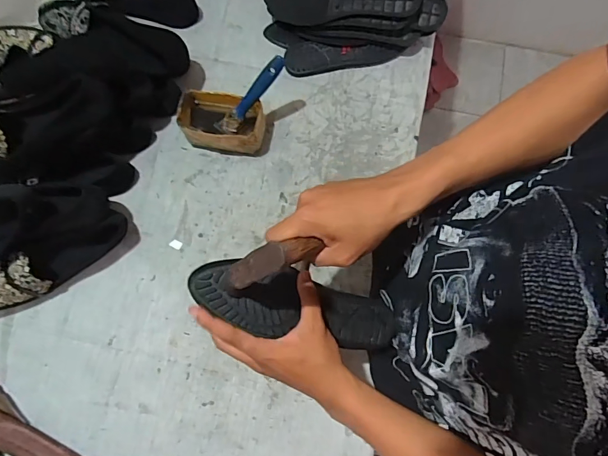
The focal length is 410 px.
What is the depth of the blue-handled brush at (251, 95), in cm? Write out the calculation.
Edges: (282, 55), (223, 133)
Actual size across the view ≈ 14.4 cm
Size in pixels = √((282 - 223)² + (133 - 55)²) = 98 px
Distance = focal length · actual size / size in pixels = 410 · 14.4 / 98 = 60.2 cm
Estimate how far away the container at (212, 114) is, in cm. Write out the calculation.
Edges: (177, 123), (267, 124)
Actual size across the view ≈ 14.0 cm
Size in pixels = √((267 - 177)² + (124 - 123)²) = 90 px
Distance = focal length · actual size / size in pixels = 410 · 14.0 / 90 = 63.8 cm
